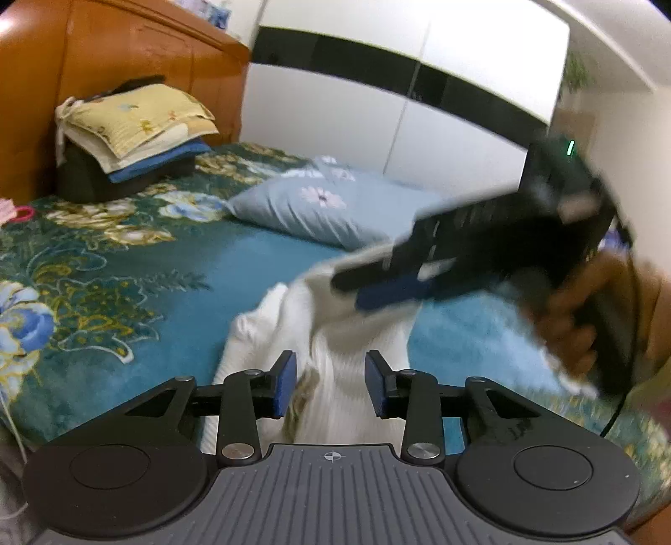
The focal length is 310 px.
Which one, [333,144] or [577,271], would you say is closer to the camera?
[577,271]

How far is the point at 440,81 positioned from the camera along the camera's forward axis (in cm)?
160.8

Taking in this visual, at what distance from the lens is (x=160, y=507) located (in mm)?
39

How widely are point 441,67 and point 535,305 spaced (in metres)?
2.072

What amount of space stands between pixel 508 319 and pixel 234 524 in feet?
2.082

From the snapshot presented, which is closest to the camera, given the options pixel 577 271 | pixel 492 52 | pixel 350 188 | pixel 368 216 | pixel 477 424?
pixel 477 424

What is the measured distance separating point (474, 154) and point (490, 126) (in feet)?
0.774

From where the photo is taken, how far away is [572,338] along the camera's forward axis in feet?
0.475

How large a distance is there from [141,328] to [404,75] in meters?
2.030

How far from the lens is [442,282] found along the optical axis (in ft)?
0.582

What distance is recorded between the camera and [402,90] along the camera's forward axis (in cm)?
166.9

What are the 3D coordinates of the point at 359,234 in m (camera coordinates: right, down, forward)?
(0.054, -0.108, 0.632)

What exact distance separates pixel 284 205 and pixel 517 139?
6.378 ft

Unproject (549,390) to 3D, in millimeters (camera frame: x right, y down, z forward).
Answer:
(327, 156, 372)

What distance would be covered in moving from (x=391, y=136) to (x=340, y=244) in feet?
4.940

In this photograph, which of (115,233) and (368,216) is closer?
(115,233)

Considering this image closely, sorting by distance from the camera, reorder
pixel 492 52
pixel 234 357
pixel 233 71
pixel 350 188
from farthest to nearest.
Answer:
pixel 492 52
pixel 233 71
pixel 350 188
pixel 234 357

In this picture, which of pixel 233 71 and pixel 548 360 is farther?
pixel 233 71

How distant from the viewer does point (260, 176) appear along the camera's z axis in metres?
1.057

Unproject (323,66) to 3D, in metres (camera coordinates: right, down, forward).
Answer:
(-0.053, -1.396, 1.624)

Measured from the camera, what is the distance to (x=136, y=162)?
21.14 inches

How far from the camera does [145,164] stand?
573mm

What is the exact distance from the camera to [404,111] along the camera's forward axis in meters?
1.731
